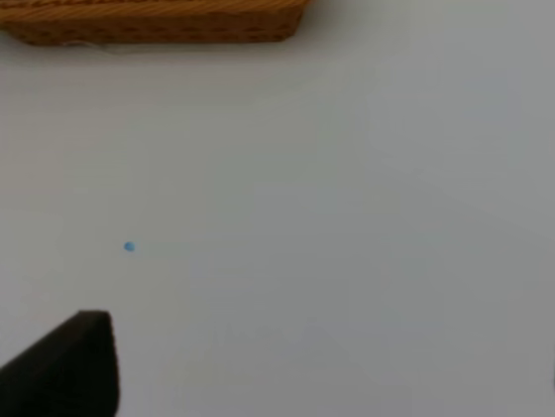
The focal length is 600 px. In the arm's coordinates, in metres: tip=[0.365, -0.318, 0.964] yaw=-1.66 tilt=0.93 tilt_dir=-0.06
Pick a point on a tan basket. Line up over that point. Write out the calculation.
Tan basket: pixel (150, 24)
Where the gripper would land: below the picture
Offset right in the picture ≈ -0.137 m
Offset up in the picture ≈ 0.301 m
Picture right, in the arm's axes = (cos(yaw), sin(yaw)) = (cos(-1.66), sin(-1.66)) = (-0.089, -0.996)
Picture up, in the arm's axes = (-sin(yaw), cos(yaw)) = (0.996, -0.089)
Move = offset right * picture right + offset up * picture up = -0.137 * (-0.089, -0.996) + 0.301 * (0.996, -0.089) = (0.312, 0.110) m
New position = tip + move = (0.365, -0.318) + (0.312, 0.110) = (0.677, -0.208) m
Distance to move = sqrt(0.312^2 + 0.110^2) = 0.331 m
Lined up before the move (within 0.02 m)? 0.331 >= 0.02, so no
